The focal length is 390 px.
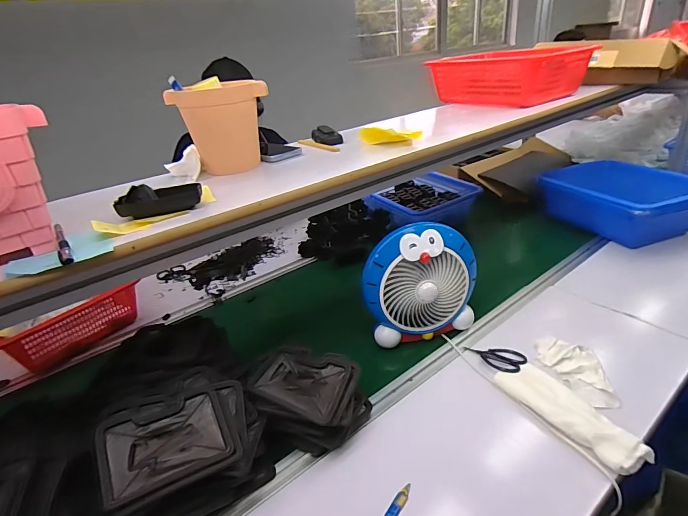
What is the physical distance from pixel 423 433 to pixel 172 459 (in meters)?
0.918

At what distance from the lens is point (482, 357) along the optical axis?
72.1 centimetres

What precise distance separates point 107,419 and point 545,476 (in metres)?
1.168

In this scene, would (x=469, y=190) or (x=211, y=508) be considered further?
(x=469, y=190)

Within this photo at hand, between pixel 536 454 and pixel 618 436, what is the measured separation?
2.355ft

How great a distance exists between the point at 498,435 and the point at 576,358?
2.069 ft

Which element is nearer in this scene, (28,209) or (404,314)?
(28,209)

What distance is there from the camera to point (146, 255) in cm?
59.3

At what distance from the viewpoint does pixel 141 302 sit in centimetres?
104.1

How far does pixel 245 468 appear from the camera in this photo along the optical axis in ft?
1.706

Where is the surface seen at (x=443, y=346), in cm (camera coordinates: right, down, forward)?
(20.2, 18.1, 77.8)

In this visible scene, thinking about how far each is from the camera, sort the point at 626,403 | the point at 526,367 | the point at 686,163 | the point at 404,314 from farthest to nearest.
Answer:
1. the point at 686,163
2. the point at 626,403
3. the point at 404,314
4. the point at 526,367

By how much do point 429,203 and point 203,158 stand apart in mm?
730

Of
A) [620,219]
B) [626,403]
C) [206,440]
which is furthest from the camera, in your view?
[626,403]

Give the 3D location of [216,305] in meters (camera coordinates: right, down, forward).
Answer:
(-0.323, 0.121, 0.991)

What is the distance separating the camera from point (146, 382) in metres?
0.627

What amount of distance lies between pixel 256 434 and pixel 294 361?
5.31 inches

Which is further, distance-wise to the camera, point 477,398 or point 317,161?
point 477,398

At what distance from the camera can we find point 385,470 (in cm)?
112.9

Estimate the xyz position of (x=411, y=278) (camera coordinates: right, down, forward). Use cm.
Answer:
(13.1, 4.0, 74.9)

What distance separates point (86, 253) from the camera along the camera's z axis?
0.465m

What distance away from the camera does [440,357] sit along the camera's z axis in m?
0.764

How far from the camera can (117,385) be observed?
599 mm
